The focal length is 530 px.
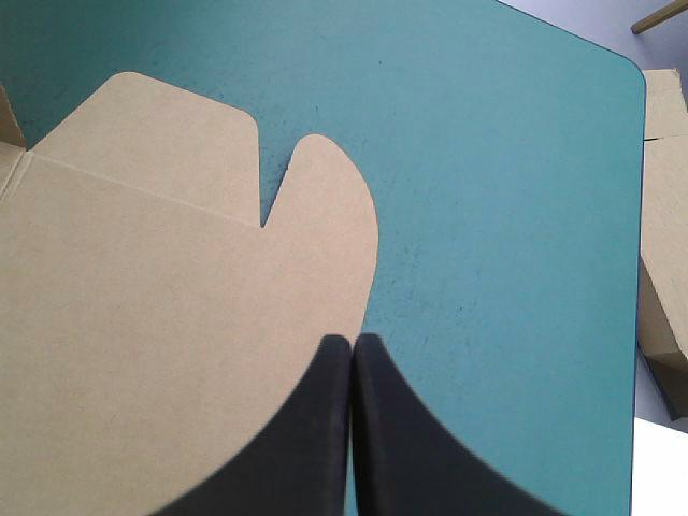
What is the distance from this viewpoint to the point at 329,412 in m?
0.086

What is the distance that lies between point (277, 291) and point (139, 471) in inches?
6.10

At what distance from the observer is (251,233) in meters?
0.432

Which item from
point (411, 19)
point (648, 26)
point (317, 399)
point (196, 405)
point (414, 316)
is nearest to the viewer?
point (317, 399)

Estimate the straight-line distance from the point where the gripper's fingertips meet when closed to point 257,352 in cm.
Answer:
29.6

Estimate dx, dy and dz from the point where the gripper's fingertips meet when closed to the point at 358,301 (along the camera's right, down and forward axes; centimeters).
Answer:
(1.1, 2.5, 31.8)

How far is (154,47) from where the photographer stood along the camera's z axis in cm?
45.9

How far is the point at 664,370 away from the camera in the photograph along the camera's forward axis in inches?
28.62

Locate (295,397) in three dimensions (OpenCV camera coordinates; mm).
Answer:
(-8, 28, 90)

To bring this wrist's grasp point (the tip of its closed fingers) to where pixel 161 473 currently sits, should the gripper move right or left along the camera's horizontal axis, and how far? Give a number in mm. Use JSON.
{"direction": "left", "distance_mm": 124}

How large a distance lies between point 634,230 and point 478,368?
0.238 m

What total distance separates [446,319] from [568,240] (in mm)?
160

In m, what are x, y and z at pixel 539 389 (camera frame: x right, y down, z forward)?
(0.169, 0.135, 0.463)

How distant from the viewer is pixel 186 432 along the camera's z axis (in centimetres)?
37.5

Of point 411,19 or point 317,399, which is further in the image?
point 411,19

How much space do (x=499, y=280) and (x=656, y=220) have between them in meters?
0.362

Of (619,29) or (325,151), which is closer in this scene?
(325,151)

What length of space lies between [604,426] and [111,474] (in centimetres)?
40.0

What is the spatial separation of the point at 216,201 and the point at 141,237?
64mm

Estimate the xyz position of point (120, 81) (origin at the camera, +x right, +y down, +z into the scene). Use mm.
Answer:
(-183, -125, 441)

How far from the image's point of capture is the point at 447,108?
1.737 ft

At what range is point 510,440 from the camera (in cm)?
44.1

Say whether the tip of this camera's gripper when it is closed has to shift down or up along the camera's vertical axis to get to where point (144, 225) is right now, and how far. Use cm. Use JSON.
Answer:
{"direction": "up", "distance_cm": 3.8}

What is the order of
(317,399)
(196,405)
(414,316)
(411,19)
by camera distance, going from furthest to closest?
(411,19) → (414,316) → (196,405) → (317,399)

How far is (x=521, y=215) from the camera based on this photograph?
1.685 ft

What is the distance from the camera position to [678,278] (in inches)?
27.23

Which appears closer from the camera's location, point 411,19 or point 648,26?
point 411,19
